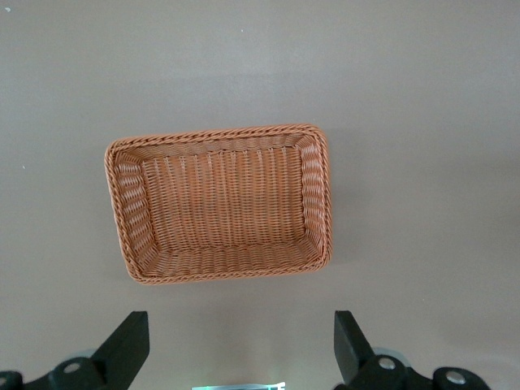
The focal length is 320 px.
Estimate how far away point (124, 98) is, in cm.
51.6
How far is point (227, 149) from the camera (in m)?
0.525
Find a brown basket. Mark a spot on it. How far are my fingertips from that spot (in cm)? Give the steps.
Where the fingertips would meet: pixel (242, 317), depth ≈ 16.4 cm
Brown basket: pixel (220, 134), depth ≈ 47.6 cm
Ahead = object depth − fingertip depth = 47.6 − 16.4 = 31.2 cm
Right of the fingertips ≈ -5.3 cm
Down from the fingertips ≈ -15.9 cm
Total distance = √(ahead² + right² + down²) = √(31.2² + (-5.3)² + (-15.9)²) = 35.4 cm
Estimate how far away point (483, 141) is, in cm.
54.7
